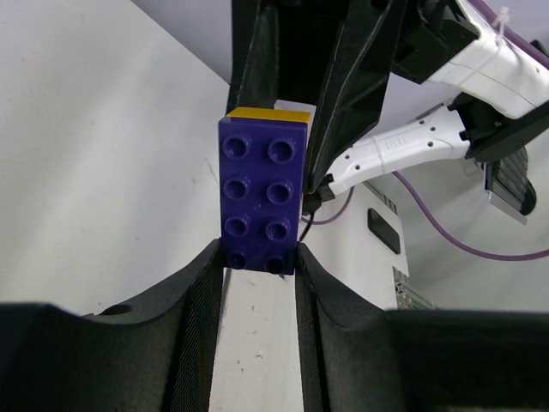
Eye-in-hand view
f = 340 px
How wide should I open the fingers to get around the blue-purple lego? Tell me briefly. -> I'd estimate 3.0 cm.
